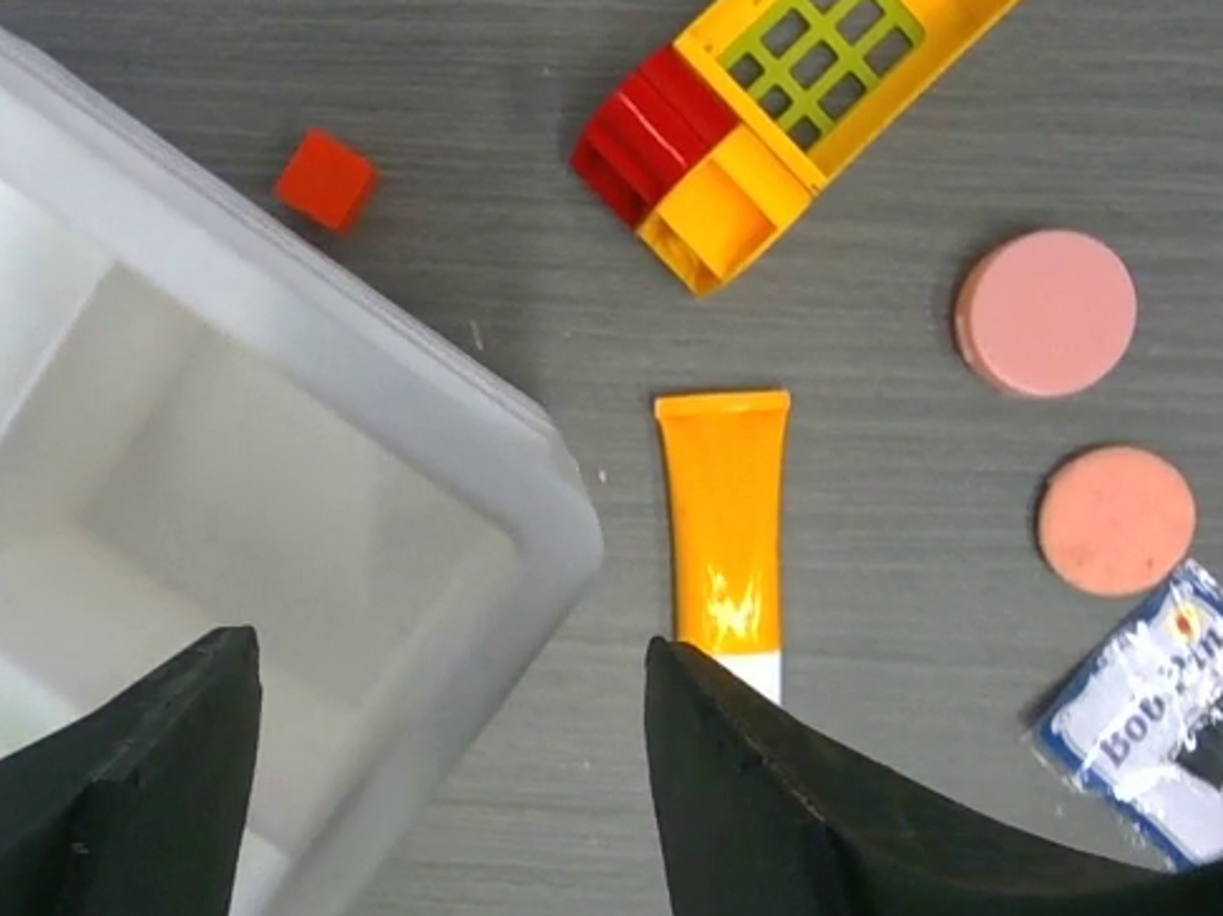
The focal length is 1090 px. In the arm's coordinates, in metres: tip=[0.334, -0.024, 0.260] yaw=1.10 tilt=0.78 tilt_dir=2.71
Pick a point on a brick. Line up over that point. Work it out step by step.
Brick: at (328, 179)
Going straight down, the gripper lands at: (484, 506)
Gap right in the image ~ -0.052 m
Gap up in the image ~ 0.111 m
Image right, in the arm's axes = (cos(yaw), sin(yaw)) = (cos(1.10), sin(1.10)) = (0.454, 0.891)
Image up, in the arm's axes = (-sin(yaw), cos(yaw)) = (-0.891, 0.454)
Move = gap right * image right + gap up * image up = -0.052 * (0.454, 0.891) + 0.111 * (-0.891, 0.454) = (-0.123, 0.004) m
Goal = tip + move = (0.334, -0.024) + (-0.123, 0.004) = (0.211, -0.020) m
Length of the move = sqrt((-0.123)**2 + 0.004**2) = 0.123 m
Already lined up (within 0.02 m)? 0.123 >= 0.02, so no
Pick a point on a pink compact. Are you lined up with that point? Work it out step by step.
Pink compact: at (1048, 313)
Going straight down, the gripper lands at: (484, 506)
Gap right in the image ~ 0.187 m
Gap up in the image ~ 0.067 m
Image right, in the arm's axes = (cos(yaw), sin(yaw)) = (cos(1.10), sin(1.10)) = (0.454, 0.891)
Image up, in the arm's axes = (-sin(yaw), cos(yaw)) = (-0.891, 0.454)
Move = gap right * image right + gap up * image up = 0.187 * (0.454, 0.891) + 0.067 * (-0.891, 0.454) = (0.025, 0.197) m
Goal = tip + move = (0.334, -0.024) + (0.025, 0.197) = (0.359, 0.173) m
Length of the move = sqrt(0.025**2 + 0.197**2) = 0.199 m
Lined up (within 0.02 m)? 0.199 >= 0.02, so no
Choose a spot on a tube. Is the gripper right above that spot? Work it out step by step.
Tube: at (725, 514)
Going straight down, the gripper lands at: (484, 506)
Gap right in the image ~ 0.084 m
Gap up in the image ~ -0.002 m
Image right, in the arm's axes = (cos(yaw), sin(yaw)) = (cos(1.10), sin(1.10)) = (0.454, 0.891)
Image up, in the arm's axes = (-sin(yaw), cos(yaw)) = (-0.891, 0.454)
Move = gap right * image right + gap up * image up = 0.084 * (0.454, 0.891) + (-0.002) * (-0.891, 0.454) = (0.040, 0.074) m
Goal = tip + move = (0.334, -0.024) + (0.040, 0.074) = (0.374, 0.050) m
Length of the move = sqrt(0.040**2 + 0.074**2) = 0.084 m
Lined up (within 0.02 m)? 0.084 >= 0.02, so no
